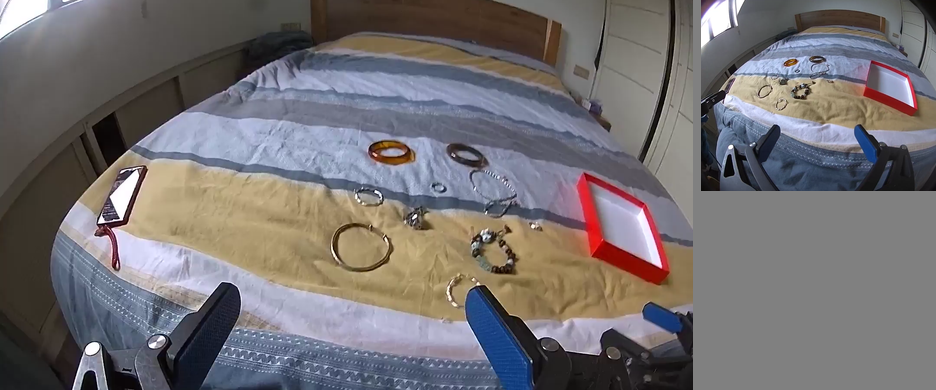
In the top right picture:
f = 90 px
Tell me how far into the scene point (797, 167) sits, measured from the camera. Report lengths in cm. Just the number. 13.8
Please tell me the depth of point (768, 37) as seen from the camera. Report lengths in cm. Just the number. 133.2
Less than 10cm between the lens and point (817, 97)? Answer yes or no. no
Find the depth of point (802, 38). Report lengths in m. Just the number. 1.013
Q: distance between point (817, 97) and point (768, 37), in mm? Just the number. 1936
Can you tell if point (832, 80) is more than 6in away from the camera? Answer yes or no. yes
